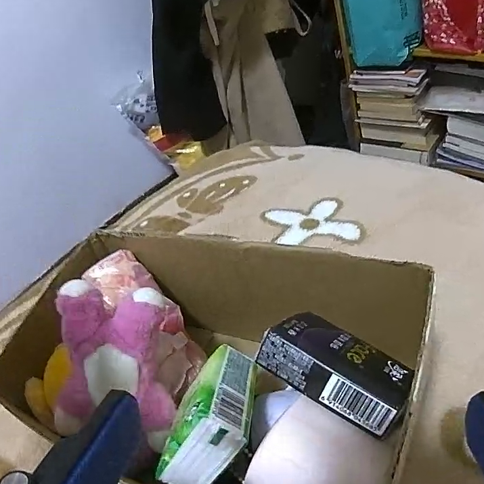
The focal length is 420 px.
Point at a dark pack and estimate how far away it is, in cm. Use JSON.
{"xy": [339, 370], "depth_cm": 16.7}
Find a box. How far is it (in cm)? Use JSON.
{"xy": [231, 269], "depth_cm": 26.0}
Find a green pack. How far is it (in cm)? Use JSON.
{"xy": [214, 418], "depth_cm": 17.9}
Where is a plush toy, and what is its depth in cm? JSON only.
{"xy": [108, 350], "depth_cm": 21.3}
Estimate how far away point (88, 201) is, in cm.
119.7
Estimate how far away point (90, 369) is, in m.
0.212
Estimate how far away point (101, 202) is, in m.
1.241
